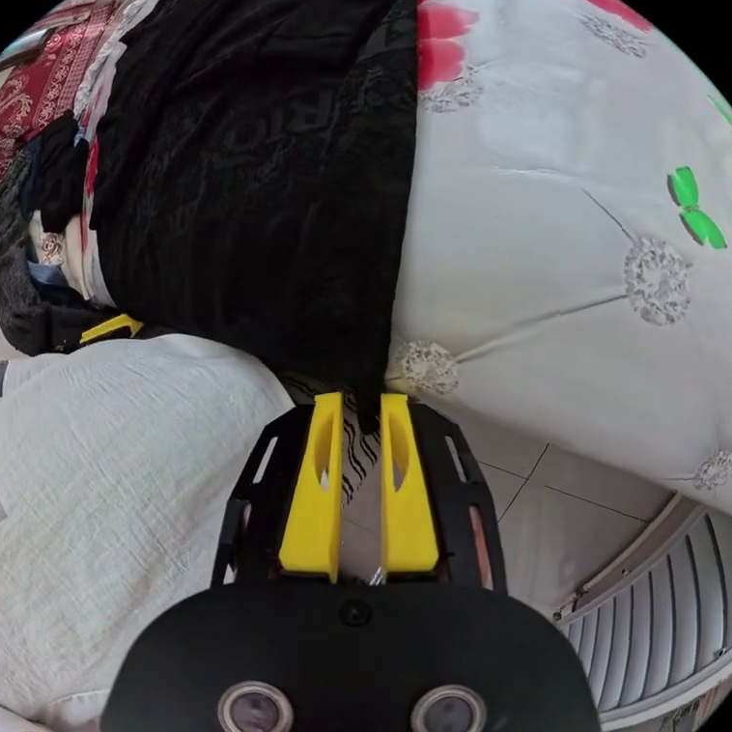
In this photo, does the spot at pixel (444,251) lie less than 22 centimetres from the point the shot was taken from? yes
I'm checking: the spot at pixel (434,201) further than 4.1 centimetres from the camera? yes
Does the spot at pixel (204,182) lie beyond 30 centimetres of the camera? no
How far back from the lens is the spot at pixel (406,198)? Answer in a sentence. I'd say 10.3 centimetres.
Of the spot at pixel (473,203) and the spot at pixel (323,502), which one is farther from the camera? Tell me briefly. Probably the spot at pixel (473,203).
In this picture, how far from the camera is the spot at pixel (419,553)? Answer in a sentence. The spot at pixel (419,553) sits about 5.5 centimetres away.
